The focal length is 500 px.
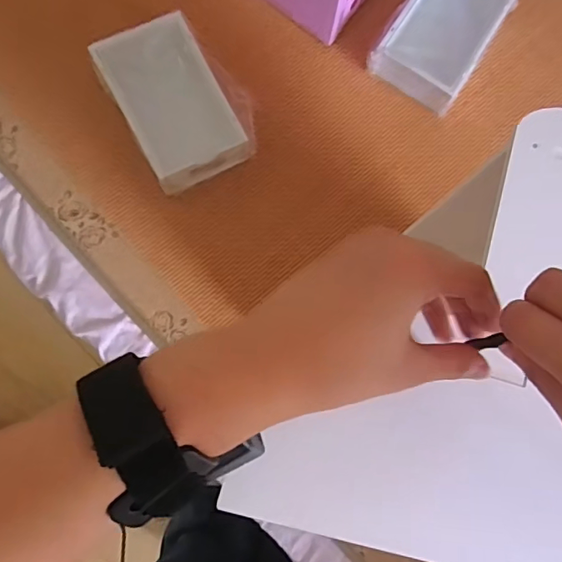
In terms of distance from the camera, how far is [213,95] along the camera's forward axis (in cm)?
61.4

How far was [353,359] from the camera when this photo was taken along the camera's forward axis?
0.638 ft

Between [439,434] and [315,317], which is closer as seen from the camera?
[315,317]

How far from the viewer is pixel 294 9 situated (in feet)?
2.196

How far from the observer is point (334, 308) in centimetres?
19.1

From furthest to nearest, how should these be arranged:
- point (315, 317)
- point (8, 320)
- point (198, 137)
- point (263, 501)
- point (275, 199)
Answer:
1. point (8, 320)
2. point (275, 199)
3. point (198, 137)
4. point (263, 501)
5. point (315, 317)

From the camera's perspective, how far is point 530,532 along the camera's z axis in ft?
0.905

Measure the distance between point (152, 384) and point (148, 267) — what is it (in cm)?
46.7

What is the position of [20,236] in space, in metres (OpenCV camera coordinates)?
(-0.311, -0.053, 0.629)

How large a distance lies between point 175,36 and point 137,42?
4.5cm

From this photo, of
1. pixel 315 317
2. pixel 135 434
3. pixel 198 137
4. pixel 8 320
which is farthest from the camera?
pixel 8 320

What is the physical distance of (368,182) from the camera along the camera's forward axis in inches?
26.74

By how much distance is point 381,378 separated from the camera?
197 millimetres

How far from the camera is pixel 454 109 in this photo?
0.679 metres

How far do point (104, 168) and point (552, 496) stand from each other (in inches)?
23.68

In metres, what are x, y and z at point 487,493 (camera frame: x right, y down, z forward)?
(0.123, 0.126, 0.284)

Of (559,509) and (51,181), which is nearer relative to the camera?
(559,509)

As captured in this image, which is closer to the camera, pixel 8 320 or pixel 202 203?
pixel 202 203

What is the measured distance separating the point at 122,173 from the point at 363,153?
31.9cm

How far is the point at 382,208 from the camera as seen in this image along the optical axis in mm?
675

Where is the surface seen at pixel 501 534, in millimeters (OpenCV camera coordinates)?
(128, 148, 278)

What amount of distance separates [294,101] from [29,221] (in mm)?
368

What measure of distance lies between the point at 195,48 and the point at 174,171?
0.155m
